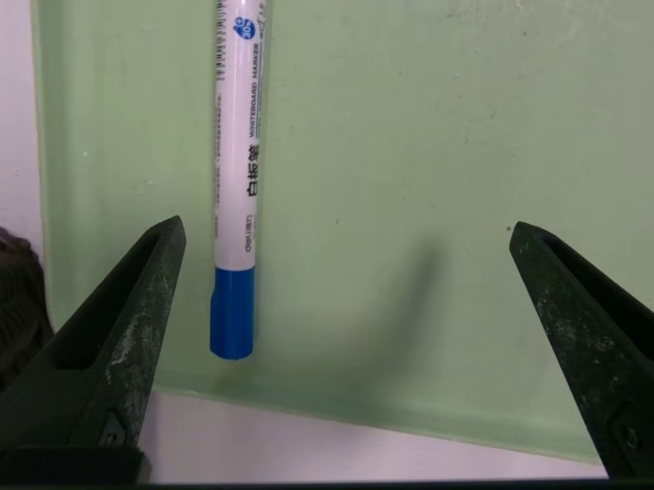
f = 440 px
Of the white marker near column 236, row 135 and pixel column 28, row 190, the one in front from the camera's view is the white marker near column 236, row 135.
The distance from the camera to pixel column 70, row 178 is 17.3cm.
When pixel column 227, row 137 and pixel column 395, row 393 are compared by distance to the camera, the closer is pixel column 227, row 137.
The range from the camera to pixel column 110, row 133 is 16.9cm.
